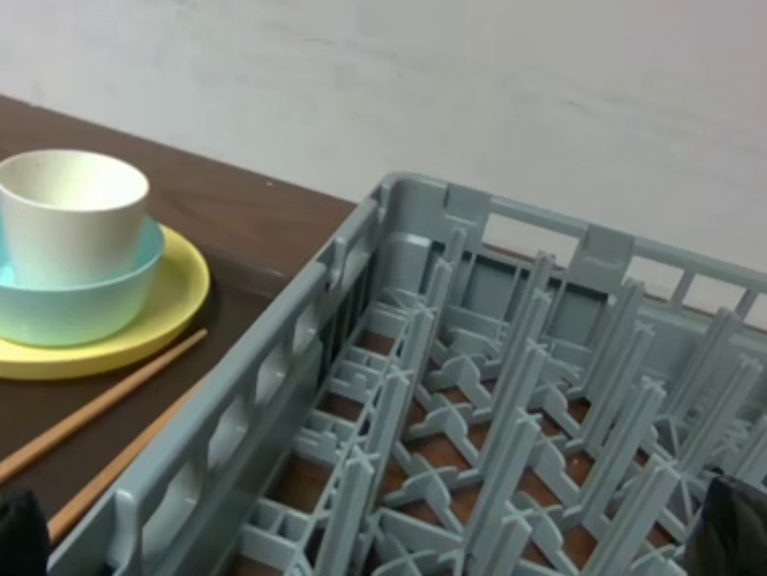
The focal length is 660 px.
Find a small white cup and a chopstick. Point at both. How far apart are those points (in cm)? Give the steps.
Small white cup: at (72, 192), depth ≈ 36.9 cm
Chopstick: at (5, 471), depth ≈ 28.7 cm
Offset in the image plane ≈ 13.5 cm
Depth offset = 36.9 − 28.7 = 8.2 cm
Straight-line distance = √(offset in the image plane² + depth offset²) = √(13.5² + 8.2²) = 15.8 cm
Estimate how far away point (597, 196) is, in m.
0.562
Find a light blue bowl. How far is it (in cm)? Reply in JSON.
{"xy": [45, 318], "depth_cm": 34.5}
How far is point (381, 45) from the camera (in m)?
0.566
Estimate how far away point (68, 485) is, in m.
0.292
